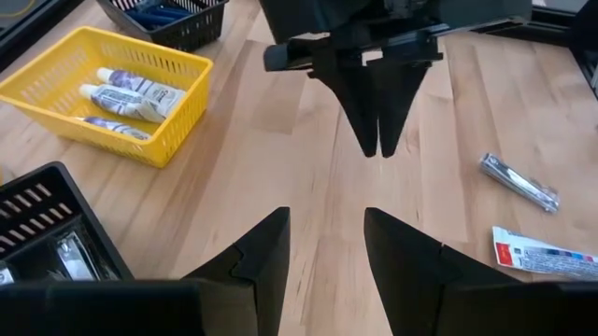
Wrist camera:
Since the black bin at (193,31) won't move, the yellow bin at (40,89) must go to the right in the image to meet it.
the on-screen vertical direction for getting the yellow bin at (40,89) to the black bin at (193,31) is up
